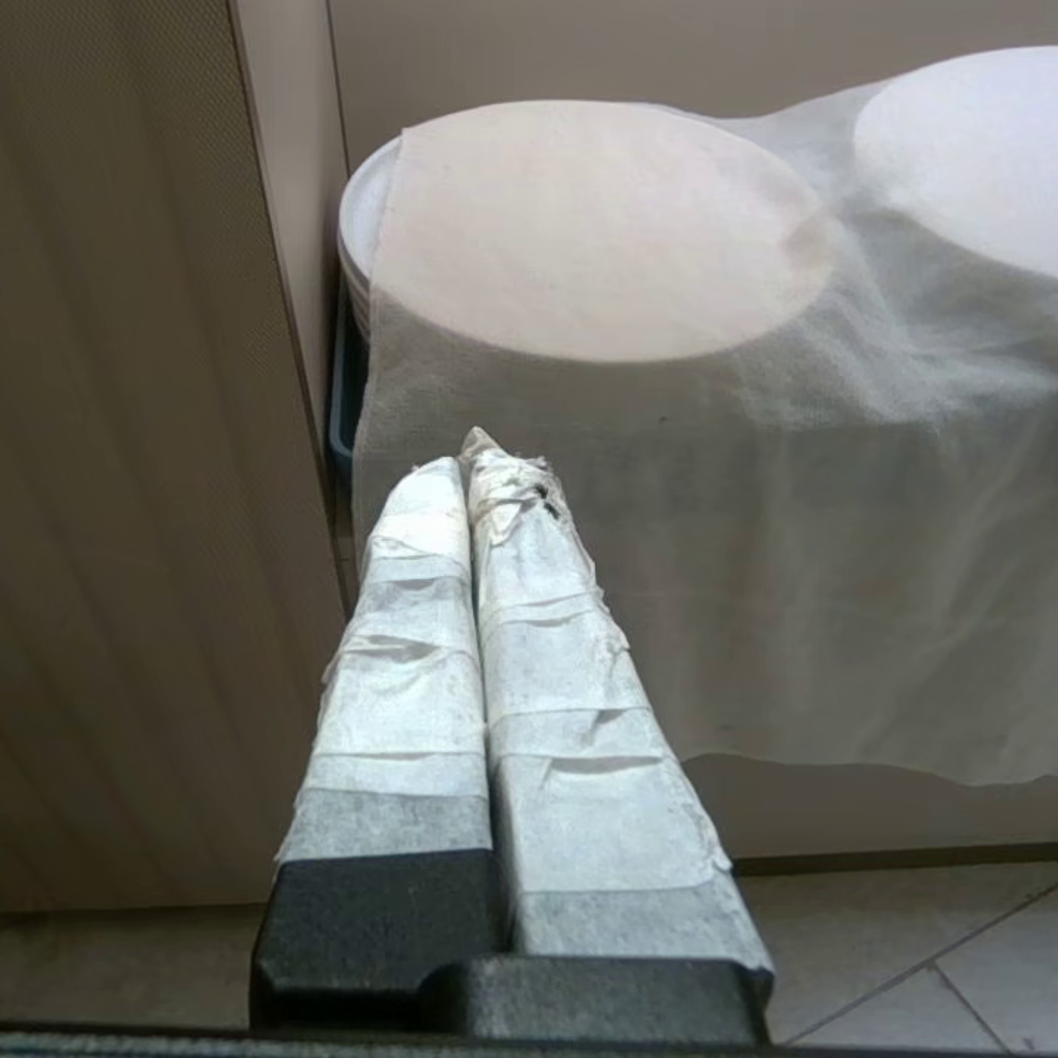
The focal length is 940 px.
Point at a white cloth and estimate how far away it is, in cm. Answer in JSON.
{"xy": [949, 509], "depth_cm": 43.1}
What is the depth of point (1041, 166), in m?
0.46
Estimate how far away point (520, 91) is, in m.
0.66
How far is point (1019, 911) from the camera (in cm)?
69.0
